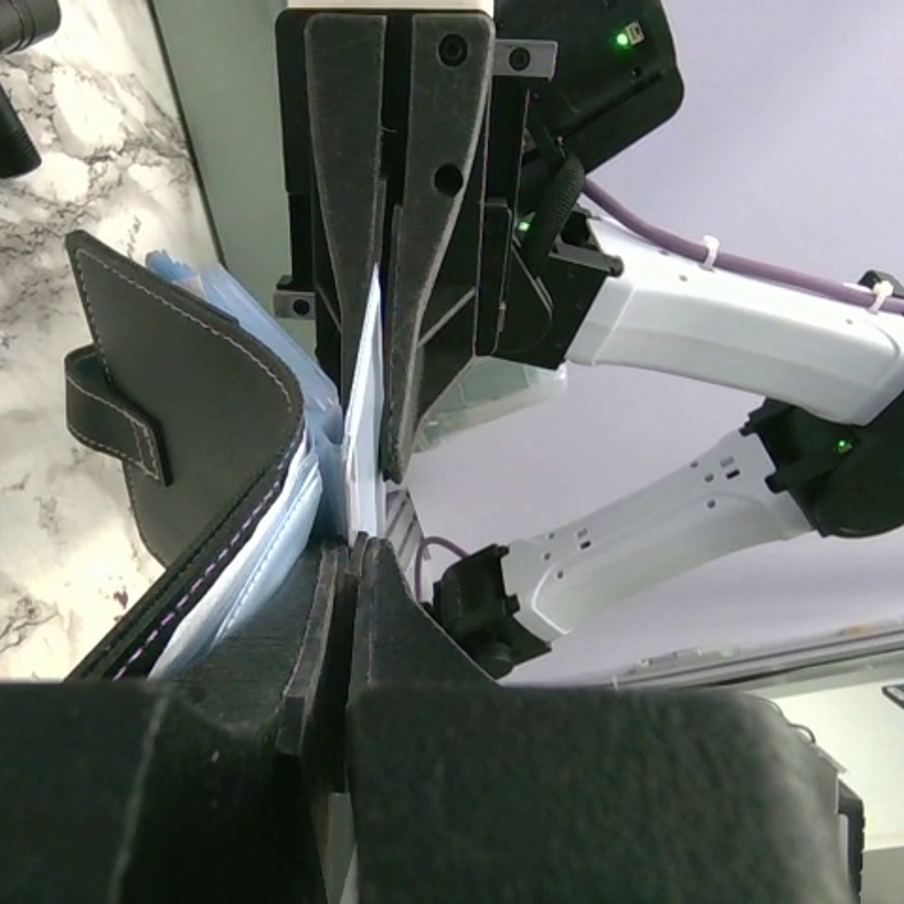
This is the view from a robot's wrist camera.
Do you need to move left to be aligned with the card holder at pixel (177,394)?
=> Yes
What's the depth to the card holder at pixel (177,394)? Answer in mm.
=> About 153 millimeters
